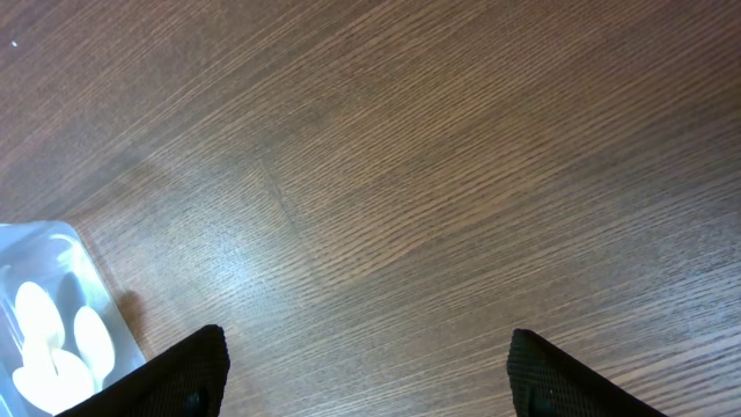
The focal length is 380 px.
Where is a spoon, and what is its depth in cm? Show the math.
Location: (90, 331)
Edges: (81, 308), (107, 374)
Span in the image = √((107 - 81)² + (374 - 308)²) = 71 px
Actual span ≈ 5.4 cm
Depth = focal length · actual span / span in the image = 380 · 5.4 / 71 = 28.9 cm
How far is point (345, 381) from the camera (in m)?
0.26
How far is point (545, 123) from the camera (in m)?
0.21
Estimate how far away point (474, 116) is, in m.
0.22
